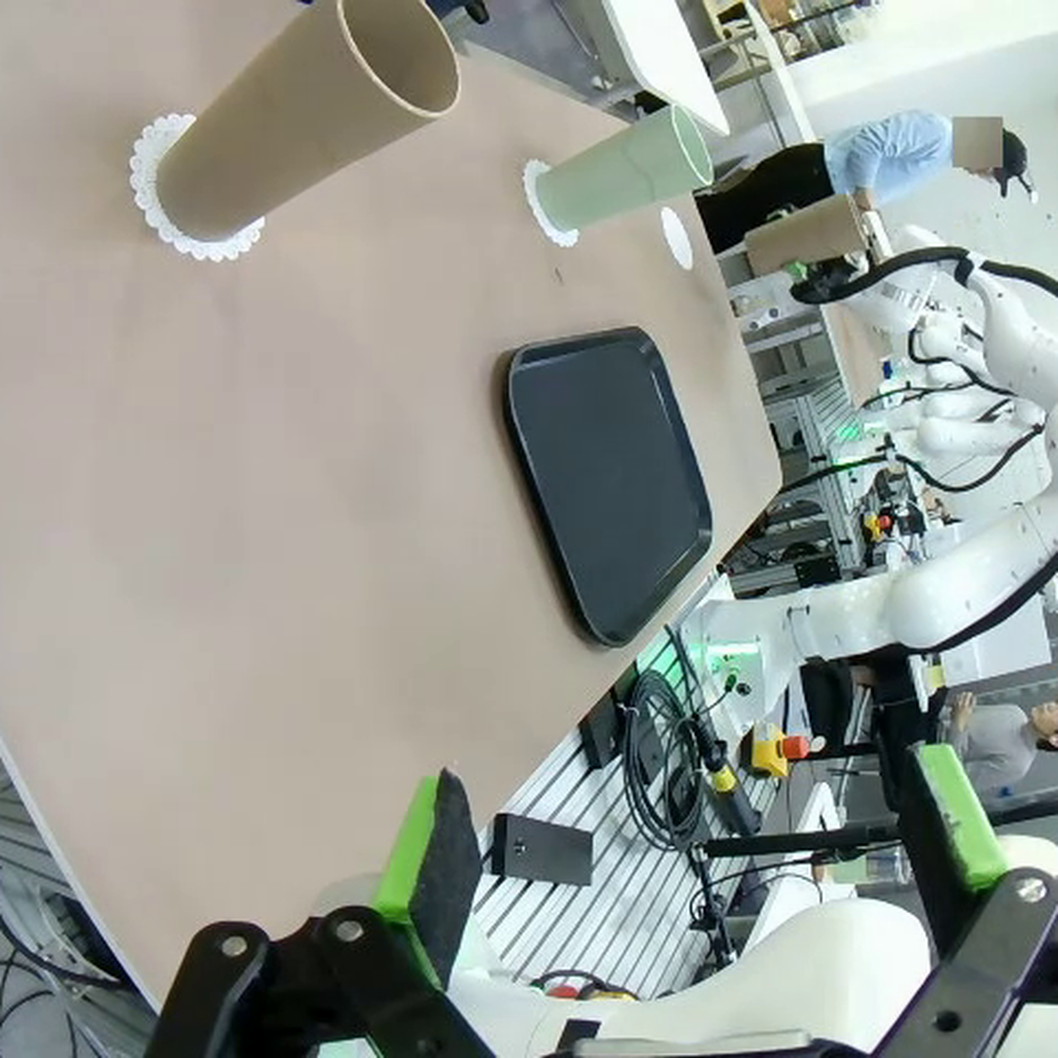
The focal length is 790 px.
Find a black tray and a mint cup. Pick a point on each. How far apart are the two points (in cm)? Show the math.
Black tray: pixel (589, 402), depth ≈ 73.3 cm
Mint cup: pixel (653, 159), depth ≈ 66.8 cm
Offset in the image plane ≈ 22.5 cm
Depth offset = 73.3 − 66.8 = 6.5 cm
Straight-line distance = √(offset in the image plane² + depth offset²) = √(22.5² + 6.5²) = 23.4 cm
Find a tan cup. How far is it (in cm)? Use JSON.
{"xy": [355, 76], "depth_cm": 27.7}
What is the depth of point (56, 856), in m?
0.24
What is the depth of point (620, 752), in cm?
91.9
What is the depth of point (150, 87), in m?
0.34
